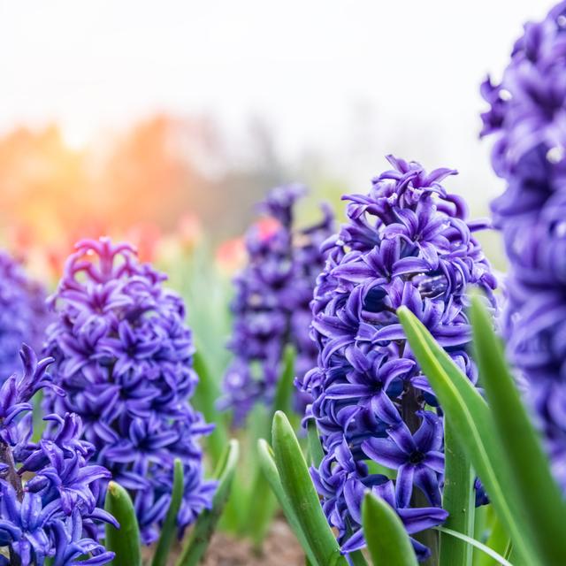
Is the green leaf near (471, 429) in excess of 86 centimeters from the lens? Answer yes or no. No.
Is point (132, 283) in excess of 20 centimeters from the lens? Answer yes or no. Yes.
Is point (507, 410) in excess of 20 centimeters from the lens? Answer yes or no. Yes.
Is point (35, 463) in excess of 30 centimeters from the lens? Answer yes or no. Yes.
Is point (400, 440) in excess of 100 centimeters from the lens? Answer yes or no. No.
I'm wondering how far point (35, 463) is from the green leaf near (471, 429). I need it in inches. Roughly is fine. 6 inches or so.
